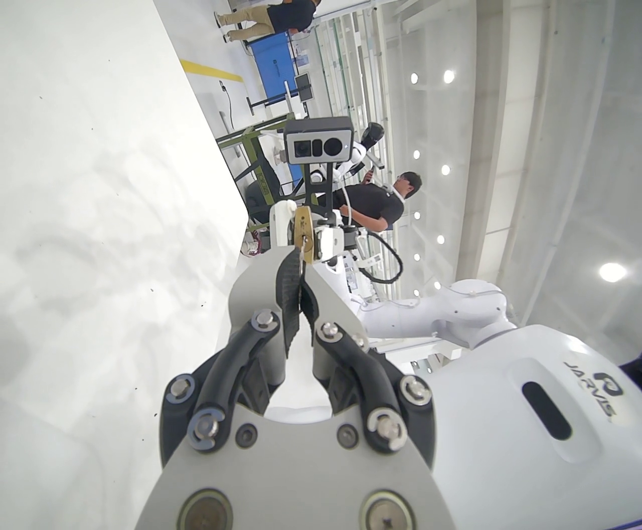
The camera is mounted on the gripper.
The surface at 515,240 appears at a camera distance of 133.4 inches.
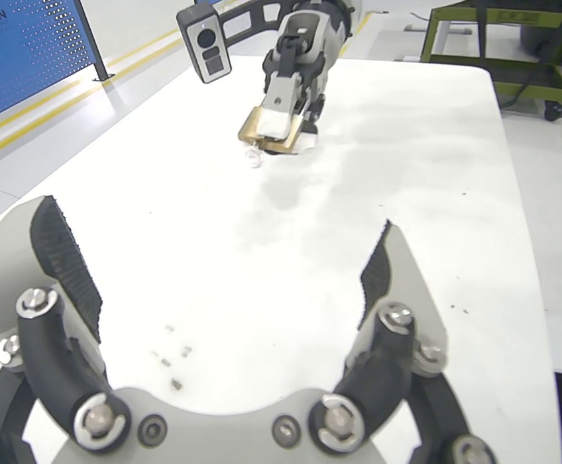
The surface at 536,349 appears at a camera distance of 10.2 inches.
